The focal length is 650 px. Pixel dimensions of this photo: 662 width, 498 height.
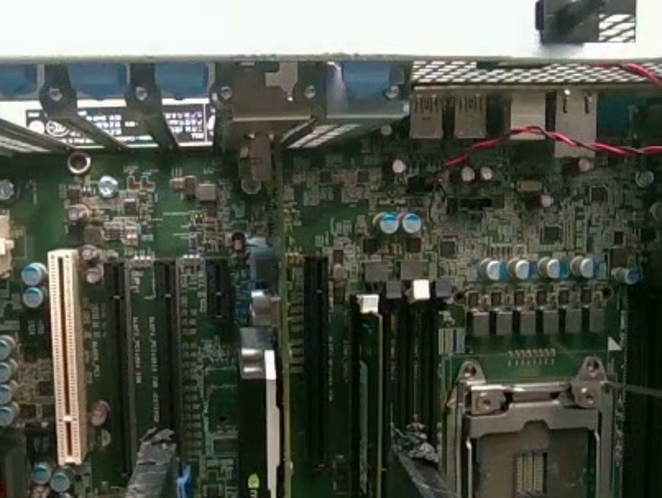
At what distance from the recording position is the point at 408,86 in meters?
0.164

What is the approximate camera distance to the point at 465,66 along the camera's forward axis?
0.212m

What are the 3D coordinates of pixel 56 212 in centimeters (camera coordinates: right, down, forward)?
(-11.1, -1.5, 25.1)

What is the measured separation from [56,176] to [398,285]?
144mm

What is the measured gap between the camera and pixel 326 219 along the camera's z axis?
0.894ft

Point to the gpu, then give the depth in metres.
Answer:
[258, 465], 0.202 metres

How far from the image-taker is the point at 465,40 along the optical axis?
12.3 centimetres

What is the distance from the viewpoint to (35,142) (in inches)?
8.08

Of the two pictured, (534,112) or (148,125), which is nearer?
(148,125)

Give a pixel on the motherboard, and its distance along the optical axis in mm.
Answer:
(386, 285), 260 mm

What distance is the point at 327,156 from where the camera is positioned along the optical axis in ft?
0.887

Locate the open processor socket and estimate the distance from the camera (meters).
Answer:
(529,457), 0.294 meters

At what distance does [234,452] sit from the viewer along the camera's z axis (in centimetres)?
27.2

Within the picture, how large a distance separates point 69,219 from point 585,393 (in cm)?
23.0

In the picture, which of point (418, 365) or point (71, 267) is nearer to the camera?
point (71, 267)

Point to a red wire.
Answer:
[618, 150]

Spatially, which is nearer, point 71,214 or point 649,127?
point 71,214

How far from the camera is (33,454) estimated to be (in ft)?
0.828

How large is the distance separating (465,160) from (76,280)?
167 millimetres

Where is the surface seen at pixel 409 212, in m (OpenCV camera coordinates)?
(0.032, -0.015, 0.277)

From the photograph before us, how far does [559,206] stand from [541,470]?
0.117m
